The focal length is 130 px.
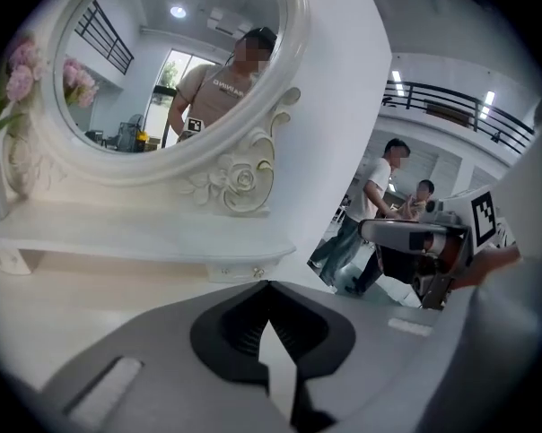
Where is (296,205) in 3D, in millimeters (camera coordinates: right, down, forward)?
(97, -41, 508)

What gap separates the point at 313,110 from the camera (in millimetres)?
334

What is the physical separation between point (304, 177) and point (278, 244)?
0.907 feet

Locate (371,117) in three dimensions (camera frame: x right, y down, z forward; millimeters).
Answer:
(512, -504, 509)

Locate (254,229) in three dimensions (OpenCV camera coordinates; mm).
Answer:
(-39, 29, 312)

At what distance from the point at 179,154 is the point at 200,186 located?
0.235ft

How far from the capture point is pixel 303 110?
31.9 cm

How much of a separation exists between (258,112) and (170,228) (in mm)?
263

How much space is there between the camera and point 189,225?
0.760 ft

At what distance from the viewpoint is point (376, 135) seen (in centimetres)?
220.8

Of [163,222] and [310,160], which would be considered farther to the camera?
[310,160]

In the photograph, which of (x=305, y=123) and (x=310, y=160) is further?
(x=310, y=160)

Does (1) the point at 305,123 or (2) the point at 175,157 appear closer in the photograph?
(2) the point at 175,157

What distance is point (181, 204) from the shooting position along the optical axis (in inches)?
9.36

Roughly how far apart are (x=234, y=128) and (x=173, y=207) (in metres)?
0.188

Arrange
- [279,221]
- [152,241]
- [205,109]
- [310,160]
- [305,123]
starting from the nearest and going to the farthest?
[152,241], [205,109], [305,123], [310,160], [279,221]

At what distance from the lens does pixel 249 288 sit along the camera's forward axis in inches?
3.67

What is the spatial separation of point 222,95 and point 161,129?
0.403 ft

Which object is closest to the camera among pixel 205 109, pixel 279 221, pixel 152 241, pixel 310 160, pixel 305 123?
pixel 152 241

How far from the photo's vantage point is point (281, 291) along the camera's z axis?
0.087m

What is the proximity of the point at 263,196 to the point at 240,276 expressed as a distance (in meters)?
0.190

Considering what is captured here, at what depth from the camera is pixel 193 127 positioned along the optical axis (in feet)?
0.627

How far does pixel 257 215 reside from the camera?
35.6 cm
